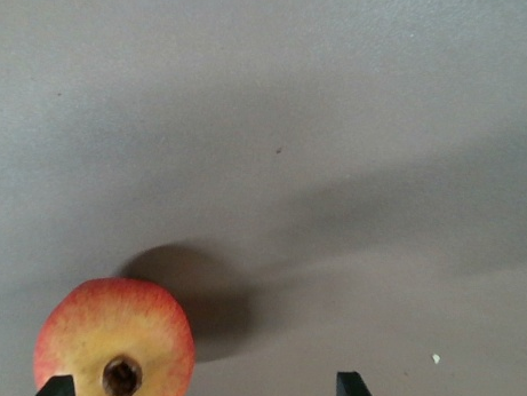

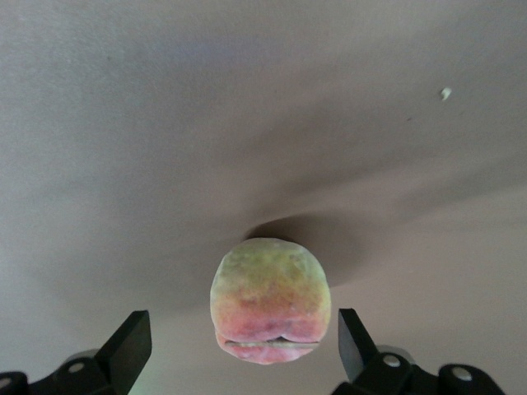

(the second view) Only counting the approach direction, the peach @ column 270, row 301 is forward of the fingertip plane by 1.6 centimeters.
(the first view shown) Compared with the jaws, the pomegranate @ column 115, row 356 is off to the left.
